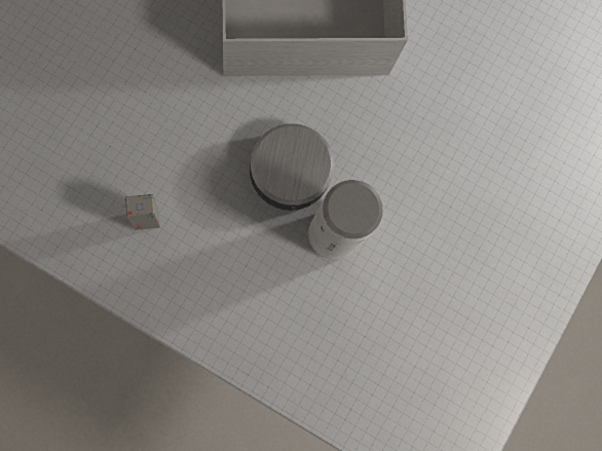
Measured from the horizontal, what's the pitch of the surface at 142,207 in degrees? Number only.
0

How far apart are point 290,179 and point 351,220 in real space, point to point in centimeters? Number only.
12

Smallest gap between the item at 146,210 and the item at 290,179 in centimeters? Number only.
10

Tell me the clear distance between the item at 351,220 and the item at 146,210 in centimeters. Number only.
15

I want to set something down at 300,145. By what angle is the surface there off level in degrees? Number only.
0

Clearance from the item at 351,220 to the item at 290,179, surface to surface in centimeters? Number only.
1

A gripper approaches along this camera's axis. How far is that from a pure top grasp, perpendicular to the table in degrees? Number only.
12

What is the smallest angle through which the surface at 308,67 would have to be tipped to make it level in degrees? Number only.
90

